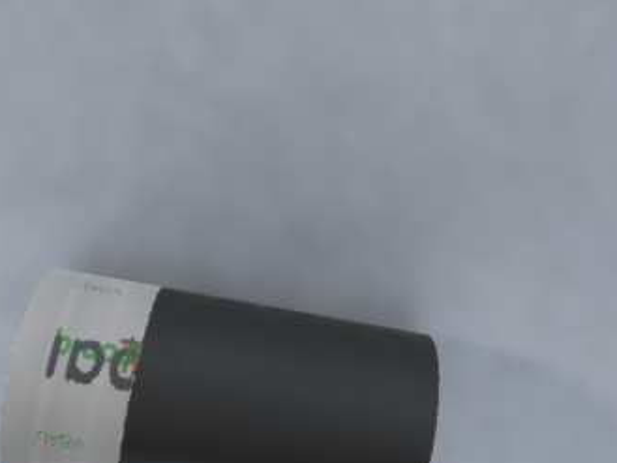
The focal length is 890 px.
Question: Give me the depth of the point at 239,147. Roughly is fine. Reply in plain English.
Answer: That's 0.11 m.

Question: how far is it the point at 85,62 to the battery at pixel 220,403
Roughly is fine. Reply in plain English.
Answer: ~0.04 m

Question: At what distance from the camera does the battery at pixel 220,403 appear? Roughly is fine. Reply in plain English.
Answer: It's about 0.10 m away.

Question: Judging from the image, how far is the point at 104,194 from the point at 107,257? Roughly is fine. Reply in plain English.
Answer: That's roughly 0.01 m.

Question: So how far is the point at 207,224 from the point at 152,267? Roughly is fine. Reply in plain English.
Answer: Roughly 0.01 m in a straight line.

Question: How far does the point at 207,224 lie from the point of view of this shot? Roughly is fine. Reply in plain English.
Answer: The camera is 0.12 m from the point at 207,224.

